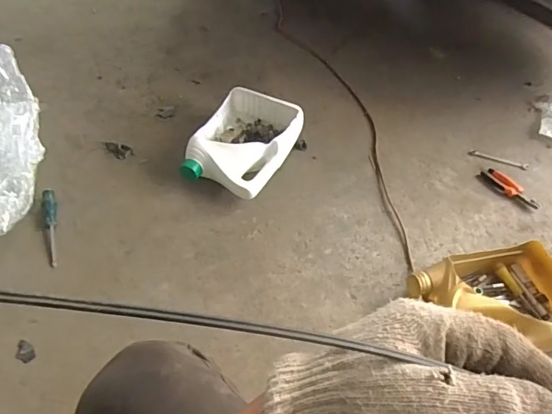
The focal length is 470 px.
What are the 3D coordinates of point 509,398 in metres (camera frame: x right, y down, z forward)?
(0.094, 0.078, 0.187)

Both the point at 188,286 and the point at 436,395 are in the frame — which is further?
the point at 188,286

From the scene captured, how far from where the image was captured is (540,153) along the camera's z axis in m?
1.29

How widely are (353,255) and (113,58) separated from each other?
97.7 cm

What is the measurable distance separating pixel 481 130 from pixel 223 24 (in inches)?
36.66

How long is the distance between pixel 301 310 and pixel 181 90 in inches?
30.68

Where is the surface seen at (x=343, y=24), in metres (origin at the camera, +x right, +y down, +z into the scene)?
(0.252, -0.678, 1.742)

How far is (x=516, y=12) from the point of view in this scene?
1.88 metres

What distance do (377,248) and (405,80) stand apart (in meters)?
0.76

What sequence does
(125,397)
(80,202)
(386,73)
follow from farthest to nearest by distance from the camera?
(386,73) → (80,202) → (125,397)

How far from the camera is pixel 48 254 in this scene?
0.93m

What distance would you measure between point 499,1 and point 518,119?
73.8 cm

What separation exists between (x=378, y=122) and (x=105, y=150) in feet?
2.43

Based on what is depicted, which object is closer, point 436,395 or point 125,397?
point 436,395

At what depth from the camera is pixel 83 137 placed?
1162 millimetres

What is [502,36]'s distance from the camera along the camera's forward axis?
174.3cm

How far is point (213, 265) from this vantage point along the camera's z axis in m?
0.96

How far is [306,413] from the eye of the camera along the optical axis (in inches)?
7.72

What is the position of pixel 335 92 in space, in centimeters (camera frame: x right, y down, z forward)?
(17.7, -34.4, 140.1)

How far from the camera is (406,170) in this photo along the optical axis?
1.20 metres

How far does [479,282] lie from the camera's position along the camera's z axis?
3.183ft

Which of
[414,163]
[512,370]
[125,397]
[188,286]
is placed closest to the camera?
[512,370]
